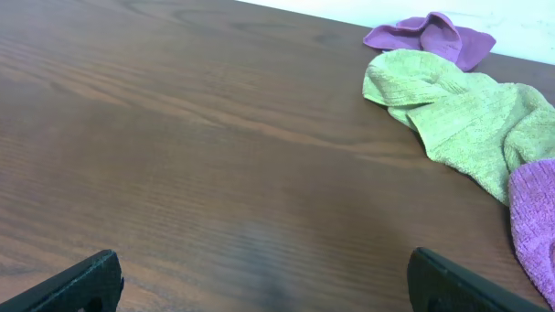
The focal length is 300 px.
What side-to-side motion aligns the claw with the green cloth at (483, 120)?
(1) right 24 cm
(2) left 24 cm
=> (1)
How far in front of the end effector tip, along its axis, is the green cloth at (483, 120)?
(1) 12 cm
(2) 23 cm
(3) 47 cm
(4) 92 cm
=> (2)
